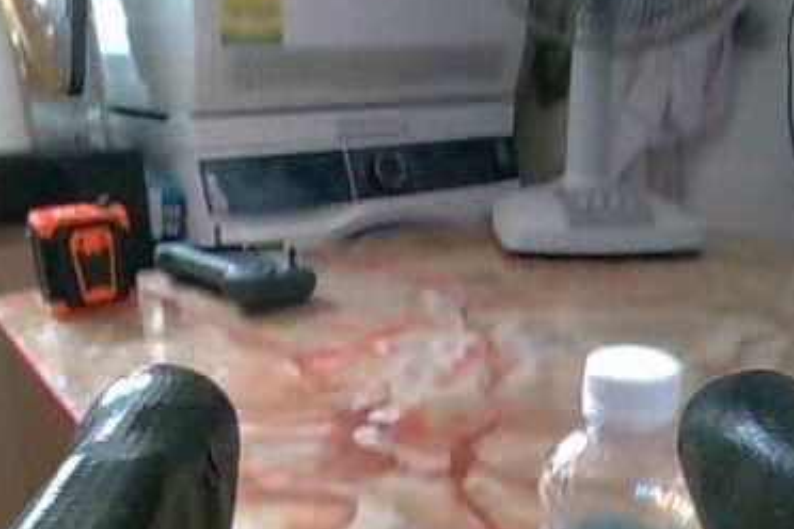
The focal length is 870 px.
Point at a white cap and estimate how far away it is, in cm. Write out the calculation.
Pixel: (634, 380)
Endpoints: (583, 389), (681, 389)
Size in pixels = 681 - 583 = 98 px
Real size ≈ 3.0 cm
Depth = focal length × real size / size in pixels = 870 × 3.0 / 98 = 26.6 cm
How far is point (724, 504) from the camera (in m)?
0.096
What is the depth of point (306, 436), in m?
0.554
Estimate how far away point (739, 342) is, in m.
0.711
